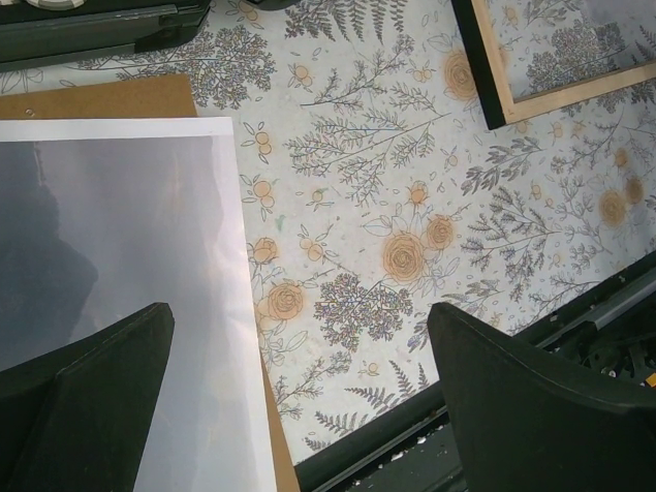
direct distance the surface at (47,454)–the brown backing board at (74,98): 25 cm
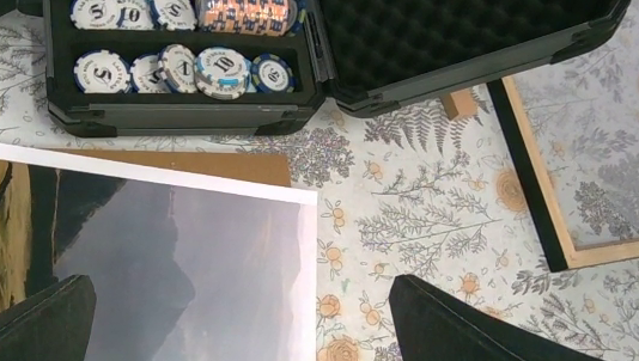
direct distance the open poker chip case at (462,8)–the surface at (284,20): 14 cm
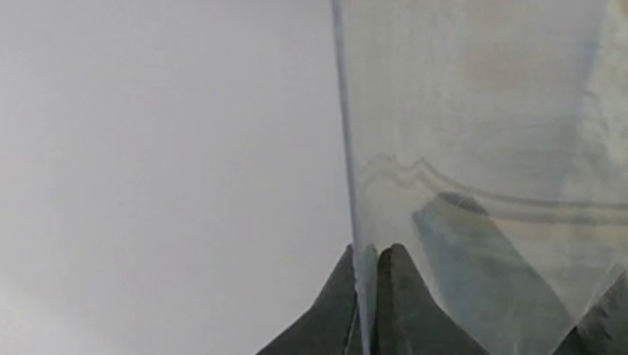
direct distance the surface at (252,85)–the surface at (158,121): 8 cm
